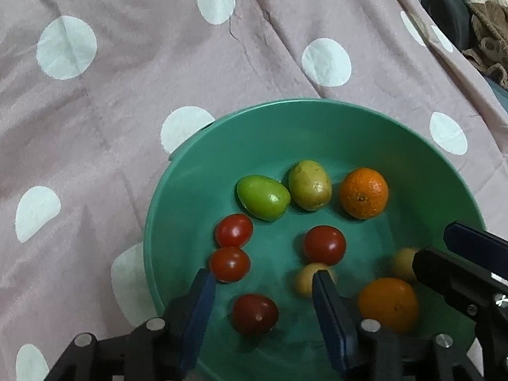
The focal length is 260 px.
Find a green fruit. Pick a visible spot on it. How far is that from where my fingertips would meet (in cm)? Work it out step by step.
Where the fingertips would meet: at (265, 278), depth ≈ 13.1 cm
Green fruit: at (264, 198), depth ≈ 19.5 cm
Forward = object depth − fingertip depth = 19.5 − 13.1 = 6.4 cm
Right of the fingertips ≈ -0.1 cm
Down from the fingertips ≈ -4.5 cm
Distance = √(forward² + right² + down²) = √(6.4² + (-0.1)² + (-4.5)²) = 7.8 cm
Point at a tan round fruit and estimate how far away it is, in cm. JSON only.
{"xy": [303, 280], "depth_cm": 17.1}
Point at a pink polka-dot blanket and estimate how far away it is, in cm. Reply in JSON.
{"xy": [79, 61], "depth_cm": 17.3}
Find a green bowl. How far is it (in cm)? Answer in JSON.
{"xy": [281, 374], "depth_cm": 13.1}
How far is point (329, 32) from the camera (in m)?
0.271
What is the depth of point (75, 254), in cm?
17.9
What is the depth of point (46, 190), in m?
0.206
